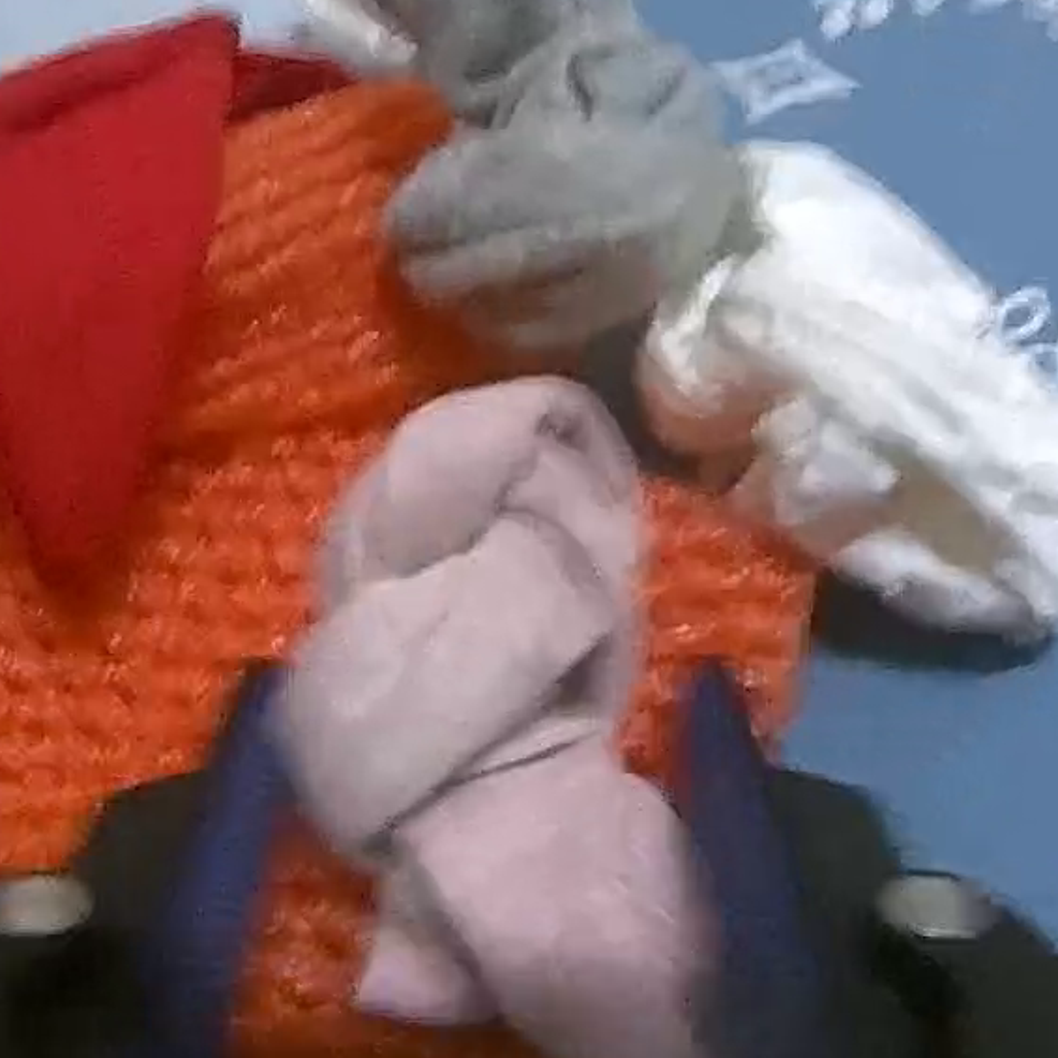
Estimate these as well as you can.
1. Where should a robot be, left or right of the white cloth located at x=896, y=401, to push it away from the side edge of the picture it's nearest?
Right
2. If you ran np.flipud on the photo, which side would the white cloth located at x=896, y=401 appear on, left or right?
Right
